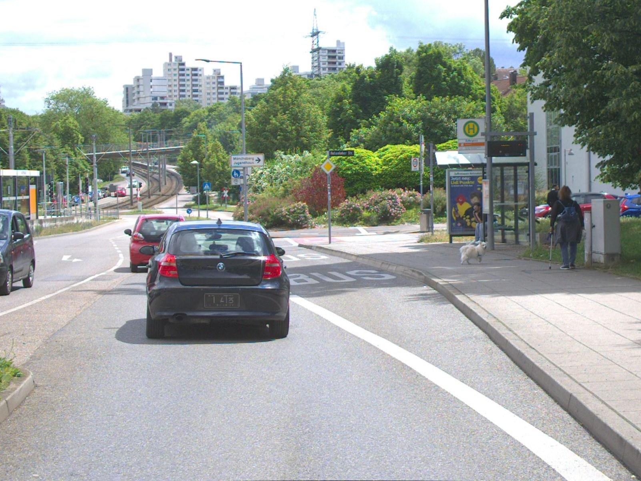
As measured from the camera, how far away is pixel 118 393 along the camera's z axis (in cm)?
1183

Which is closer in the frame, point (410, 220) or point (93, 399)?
point (93, 399)

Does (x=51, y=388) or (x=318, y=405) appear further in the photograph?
(x=51, y=388)

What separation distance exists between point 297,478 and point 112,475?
3.57ft

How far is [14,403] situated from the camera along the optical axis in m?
10.2

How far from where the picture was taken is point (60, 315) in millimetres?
20440

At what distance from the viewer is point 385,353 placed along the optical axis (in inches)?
579

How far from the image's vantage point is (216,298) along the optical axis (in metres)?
15.3

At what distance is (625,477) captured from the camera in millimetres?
7951

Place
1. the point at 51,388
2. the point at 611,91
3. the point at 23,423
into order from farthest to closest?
1. the point at 611,91
2. the point at 51,388
3. the point at 23,423

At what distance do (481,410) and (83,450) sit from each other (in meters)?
3.25

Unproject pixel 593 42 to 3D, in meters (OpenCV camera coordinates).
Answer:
(4.70, -3.40, 23.63)

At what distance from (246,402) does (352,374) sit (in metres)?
2.04

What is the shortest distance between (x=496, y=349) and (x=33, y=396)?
18.8ft

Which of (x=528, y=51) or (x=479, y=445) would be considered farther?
(x=528, y=51)

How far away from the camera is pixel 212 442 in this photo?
30.4ft

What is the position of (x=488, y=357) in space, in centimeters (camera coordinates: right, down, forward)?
(173, 120, 1411)

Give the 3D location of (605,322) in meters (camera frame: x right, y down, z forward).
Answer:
(3.33, 0.96, 15.98)

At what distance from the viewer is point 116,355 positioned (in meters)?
14.9

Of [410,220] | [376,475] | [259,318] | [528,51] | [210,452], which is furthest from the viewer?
[410,220]

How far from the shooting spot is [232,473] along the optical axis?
8.21m

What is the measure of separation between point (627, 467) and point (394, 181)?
224 feet

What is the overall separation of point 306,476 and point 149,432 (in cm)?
204
